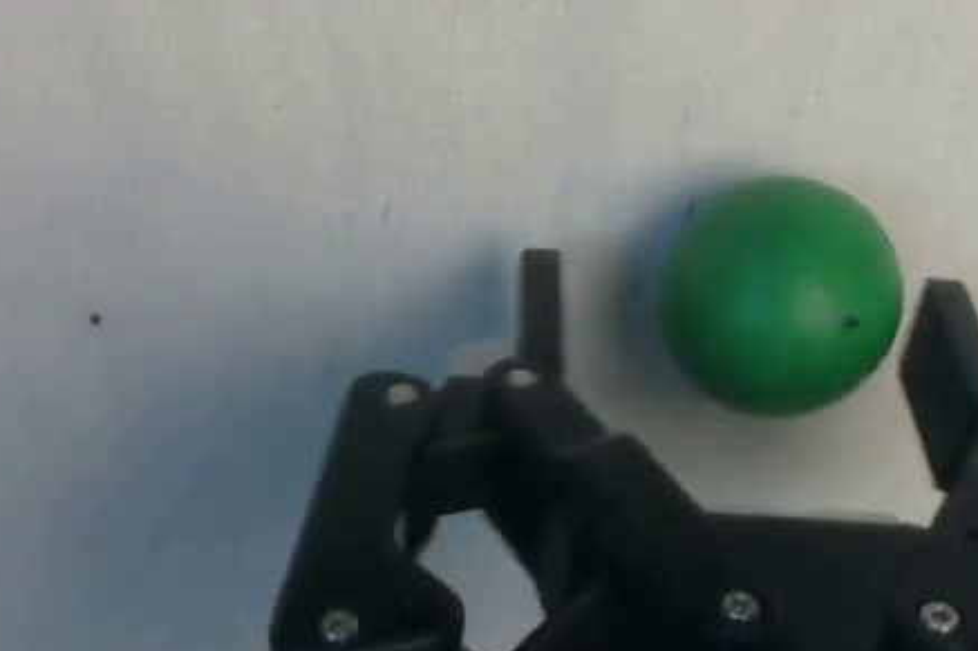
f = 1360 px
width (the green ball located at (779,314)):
1.6 inches
